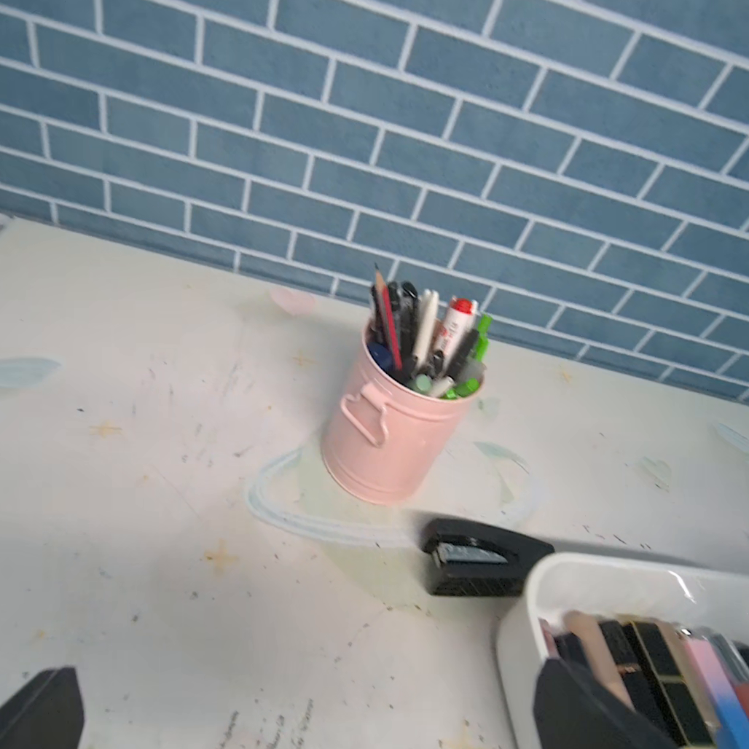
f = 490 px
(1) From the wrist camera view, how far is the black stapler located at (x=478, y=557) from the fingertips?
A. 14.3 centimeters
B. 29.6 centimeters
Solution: B. 29.6 centimeters
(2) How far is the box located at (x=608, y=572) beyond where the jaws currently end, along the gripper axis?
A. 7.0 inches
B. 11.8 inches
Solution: A. 7.0 inches
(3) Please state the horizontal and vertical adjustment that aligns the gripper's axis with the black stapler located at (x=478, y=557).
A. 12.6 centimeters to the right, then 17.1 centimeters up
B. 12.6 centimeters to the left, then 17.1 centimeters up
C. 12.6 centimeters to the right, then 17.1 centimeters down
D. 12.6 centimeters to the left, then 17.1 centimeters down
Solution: C. 12.6 centimeters to the right, then 17.1 centimeters down
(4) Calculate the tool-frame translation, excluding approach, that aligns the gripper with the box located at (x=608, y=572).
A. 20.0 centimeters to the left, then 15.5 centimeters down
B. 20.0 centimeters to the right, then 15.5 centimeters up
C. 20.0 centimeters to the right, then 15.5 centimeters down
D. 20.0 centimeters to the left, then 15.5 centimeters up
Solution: C. 20.0 centimeters to the right, then 15.5 centimeters down
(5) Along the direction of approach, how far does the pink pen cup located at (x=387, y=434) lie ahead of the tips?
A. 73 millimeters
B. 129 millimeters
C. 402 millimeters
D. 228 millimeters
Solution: D. 228 millimeters
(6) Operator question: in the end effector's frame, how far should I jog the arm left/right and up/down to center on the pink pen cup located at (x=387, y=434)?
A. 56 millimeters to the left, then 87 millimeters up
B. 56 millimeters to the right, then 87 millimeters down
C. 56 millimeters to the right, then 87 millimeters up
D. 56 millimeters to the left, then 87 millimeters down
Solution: B. 56 millimeters to the right, then 87 millimeters down
